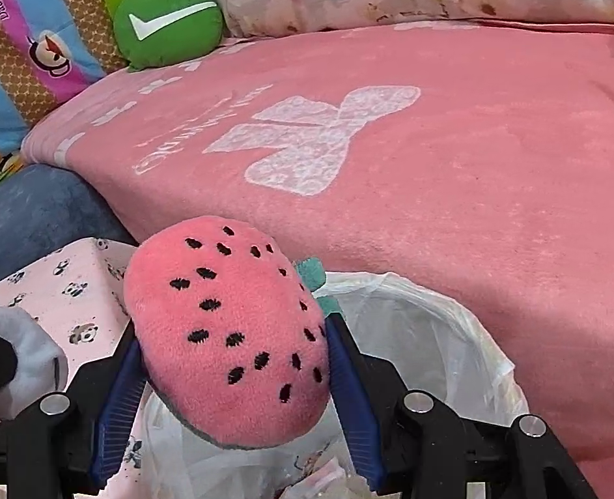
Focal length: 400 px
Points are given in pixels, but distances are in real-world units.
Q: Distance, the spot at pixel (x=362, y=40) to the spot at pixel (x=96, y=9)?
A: 862 mm
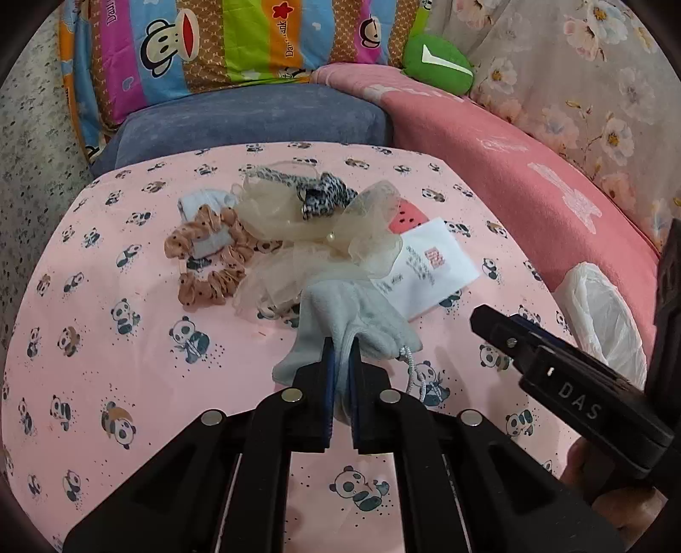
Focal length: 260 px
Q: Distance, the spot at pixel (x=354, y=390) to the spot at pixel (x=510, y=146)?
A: 715 mm
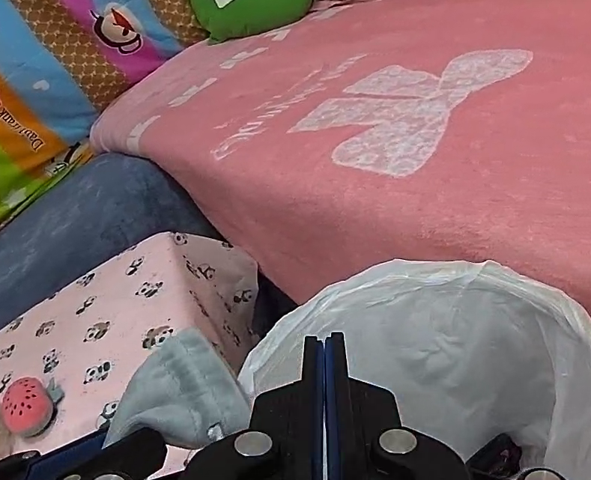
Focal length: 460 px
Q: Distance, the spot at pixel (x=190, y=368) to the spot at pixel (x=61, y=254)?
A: 721 mm
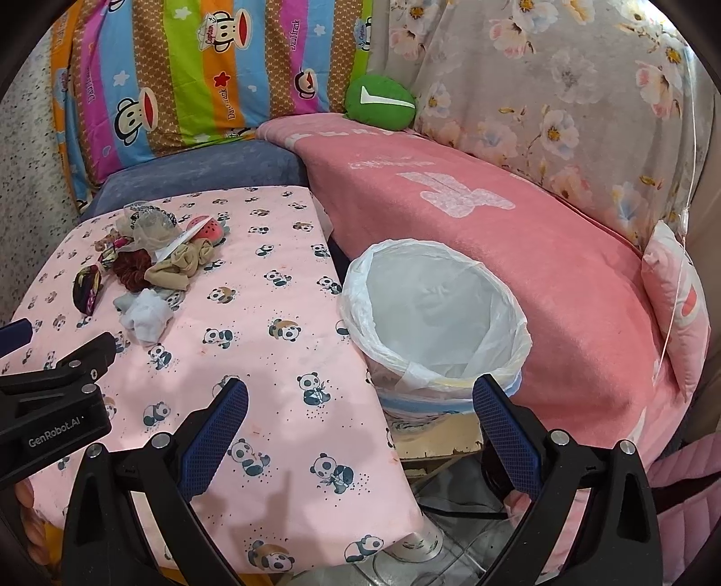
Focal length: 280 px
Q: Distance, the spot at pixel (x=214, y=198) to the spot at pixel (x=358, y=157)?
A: 386 mm
